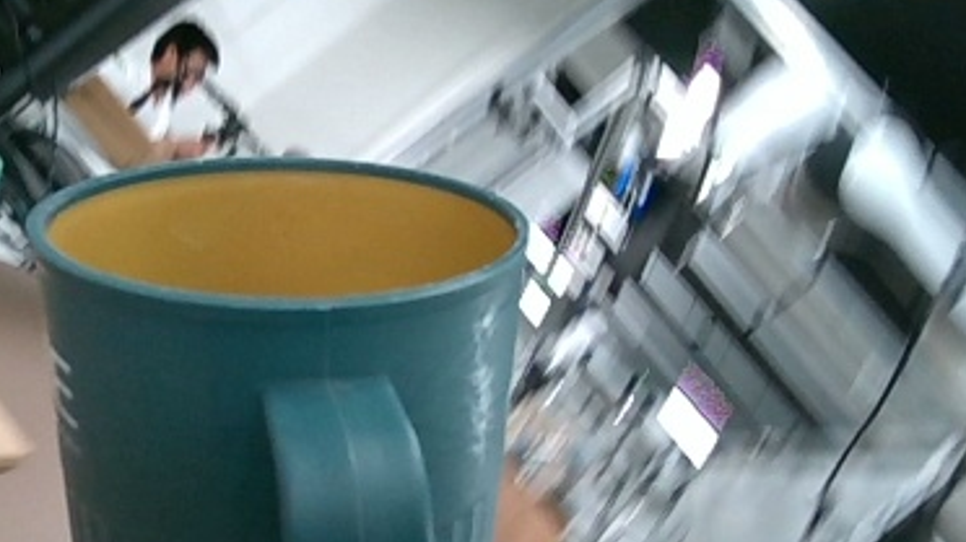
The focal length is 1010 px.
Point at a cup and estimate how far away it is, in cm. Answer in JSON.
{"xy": [281, 333], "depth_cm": 12.9}
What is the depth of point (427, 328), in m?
0.13
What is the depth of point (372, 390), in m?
0.13
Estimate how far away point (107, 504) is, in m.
0.15
